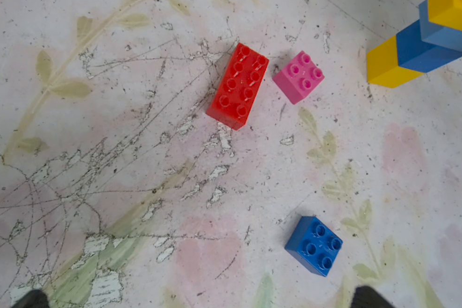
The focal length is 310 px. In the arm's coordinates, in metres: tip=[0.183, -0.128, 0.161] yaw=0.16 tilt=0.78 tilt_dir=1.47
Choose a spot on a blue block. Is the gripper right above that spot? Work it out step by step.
Blue block: pixel (437, 35)
Where the gripper would land: (151, 258)
Error right in the image: about 0.204 m
Error up in the image: about 0.151 m
Image right, in the arm's axes = (cos(yaw), sin(yaw)) = (cos(0.16), sin(0.16)) = (0.987, 0.159)
Image up, in the arm's axes = (-sin(yaw), cos(yaw)) = (-0.159, 0.987)
Move = error right * image right + error up * image up = 0.204 * (0.987, 0.159) + 0.151 * (-0.159, 0.987) = (0.177, 0.181) m
Target = tip + move = (0.183, -0.128) + (0.177, 0.181) = (0.360, 0.053) m
Length of the move = sqrt(0.177^2 + 0.181^2) = 0.253 m
Lined up (within 0.02 m)? 0.253 >= 0.02, so no
